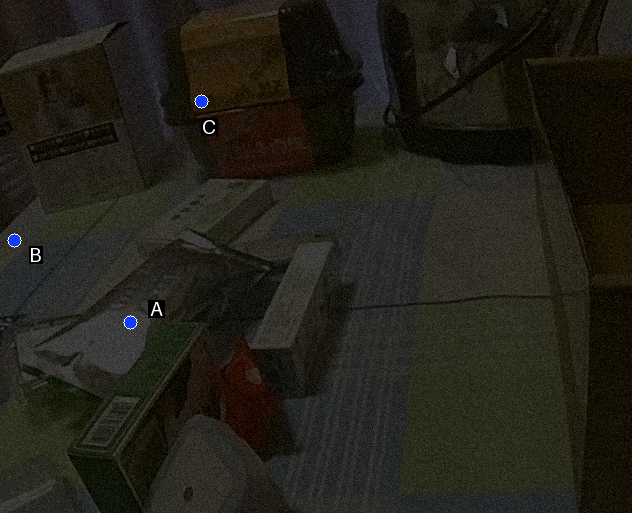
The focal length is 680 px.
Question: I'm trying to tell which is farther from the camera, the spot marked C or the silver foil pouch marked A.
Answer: The spot marked C

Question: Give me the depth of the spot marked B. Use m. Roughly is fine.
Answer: 0.74 m

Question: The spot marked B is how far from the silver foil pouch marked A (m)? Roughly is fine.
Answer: 0.40 m

